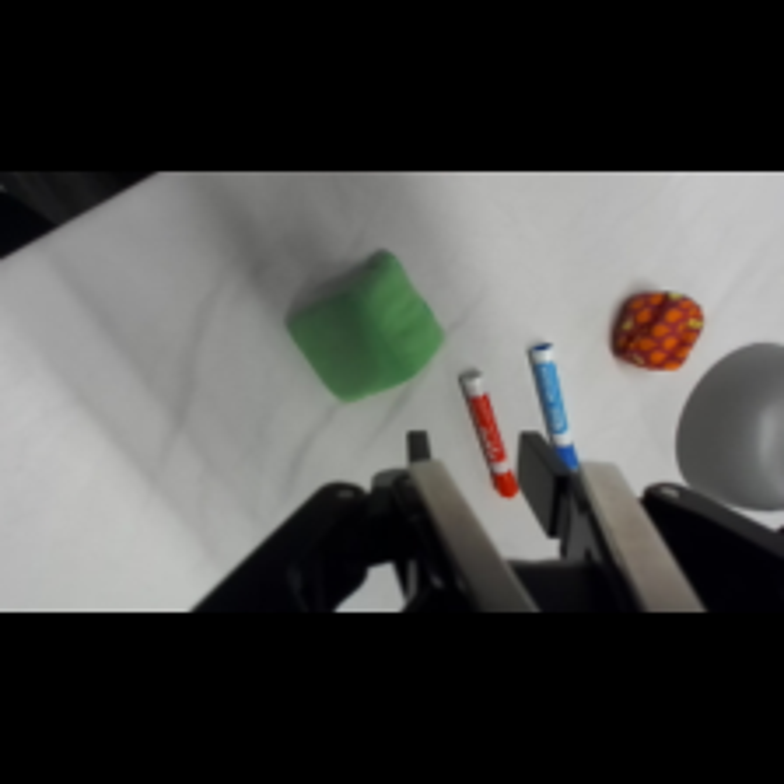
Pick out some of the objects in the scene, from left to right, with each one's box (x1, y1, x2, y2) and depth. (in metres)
1. green cube: [287, 252, 444, 402], 0.295 m
2. red marker: [462, 371, 518, 497], 0.353 m
3. blue marker: [528, 343, 581, 472], 0.359 m
4. orange patterned bean bag: [612, 294, 704, 371], 0.343 m
5. gray bowl: [679, 343, 784, 511], 0.397 m

